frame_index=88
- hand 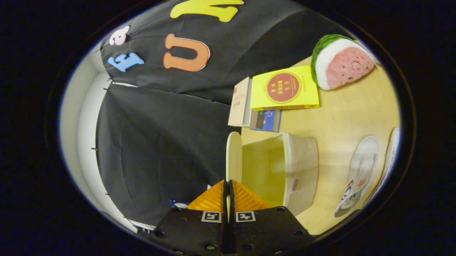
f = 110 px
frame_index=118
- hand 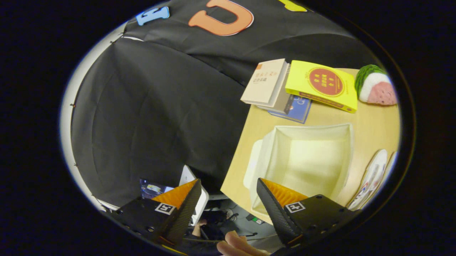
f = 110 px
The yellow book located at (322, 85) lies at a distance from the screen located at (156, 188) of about 46 in.
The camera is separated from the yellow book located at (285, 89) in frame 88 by 14 in.
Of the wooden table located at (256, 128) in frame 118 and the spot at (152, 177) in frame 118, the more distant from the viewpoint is the spot at (152, 177) in frame 118.
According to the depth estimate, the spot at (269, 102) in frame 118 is 15 in from the camera.
